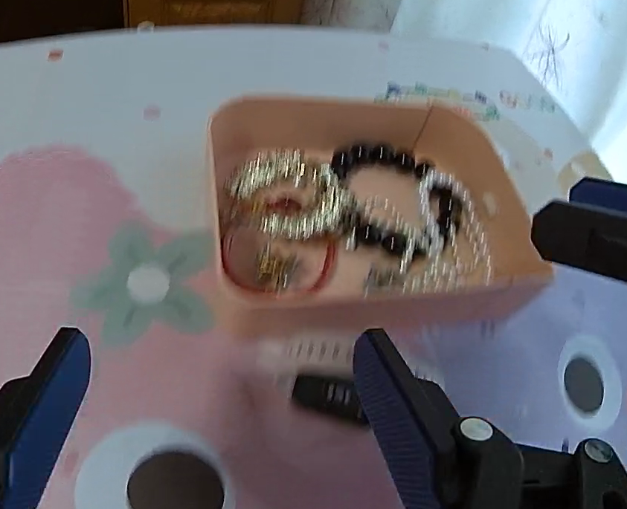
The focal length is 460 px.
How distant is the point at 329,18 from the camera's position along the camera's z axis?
2.415ft

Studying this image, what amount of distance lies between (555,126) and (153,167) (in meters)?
0.38

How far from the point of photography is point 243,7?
2.488 ft

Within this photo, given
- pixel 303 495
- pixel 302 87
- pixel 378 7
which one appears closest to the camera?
pixel 303 495

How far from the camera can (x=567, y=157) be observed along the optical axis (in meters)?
0.38

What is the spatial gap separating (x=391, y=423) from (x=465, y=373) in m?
0.16

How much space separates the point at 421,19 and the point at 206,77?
32.8cm

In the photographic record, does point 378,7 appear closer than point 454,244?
No

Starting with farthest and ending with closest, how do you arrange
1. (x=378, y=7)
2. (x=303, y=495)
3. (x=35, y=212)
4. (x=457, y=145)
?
(x=378, y=7) > (x=457, y=145) > (x=35, y=212) > (x=303, y=495)

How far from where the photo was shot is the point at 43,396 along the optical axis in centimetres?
7.7

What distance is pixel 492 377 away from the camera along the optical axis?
0.24 metres

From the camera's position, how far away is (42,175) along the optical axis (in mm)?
236

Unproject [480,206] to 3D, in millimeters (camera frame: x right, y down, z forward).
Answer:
(109, -29, 281)

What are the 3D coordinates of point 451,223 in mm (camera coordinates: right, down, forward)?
(86, -18, 274)

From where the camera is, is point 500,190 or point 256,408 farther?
point 500,190

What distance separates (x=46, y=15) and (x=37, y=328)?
2.986 feet

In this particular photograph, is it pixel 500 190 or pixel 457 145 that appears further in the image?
pixel 457 145

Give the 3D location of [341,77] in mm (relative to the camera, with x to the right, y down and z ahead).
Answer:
(26, -142, 354)

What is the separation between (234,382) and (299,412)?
0.109 ft

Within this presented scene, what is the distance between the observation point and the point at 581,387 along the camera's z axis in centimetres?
24.9

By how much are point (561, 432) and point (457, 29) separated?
0.47 meters

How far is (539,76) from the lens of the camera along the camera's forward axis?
457mm

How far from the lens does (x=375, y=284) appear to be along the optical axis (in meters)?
0.25
